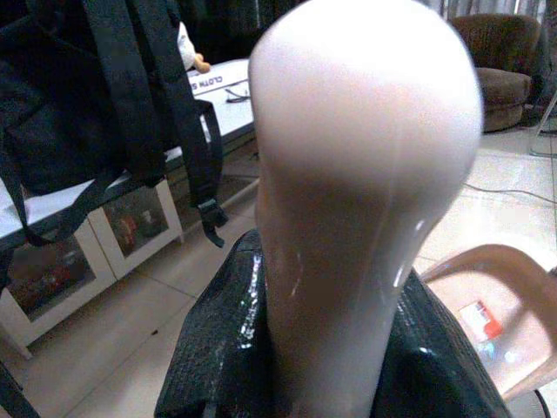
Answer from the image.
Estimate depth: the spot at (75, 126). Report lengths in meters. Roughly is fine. 0.45 meters
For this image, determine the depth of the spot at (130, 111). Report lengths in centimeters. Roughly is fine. 41 centimeters
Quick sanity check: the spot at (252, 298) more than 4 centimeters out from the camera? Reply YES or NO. YES
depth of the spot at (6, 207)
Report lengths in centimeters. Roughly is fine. 45 centimeters
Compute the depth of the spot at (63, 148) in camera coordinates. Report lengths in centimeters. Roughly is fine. 46 centimeters
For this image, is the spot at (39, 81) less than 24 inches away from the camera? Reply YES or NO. YES
